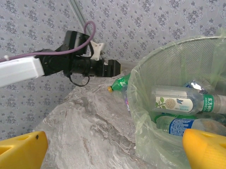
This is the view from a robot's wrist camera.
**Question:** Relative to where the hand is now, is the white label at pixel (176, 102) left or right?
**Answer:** right

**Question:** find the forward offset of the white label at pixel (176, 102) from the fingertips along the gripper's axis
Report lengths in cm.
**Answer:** 18.7

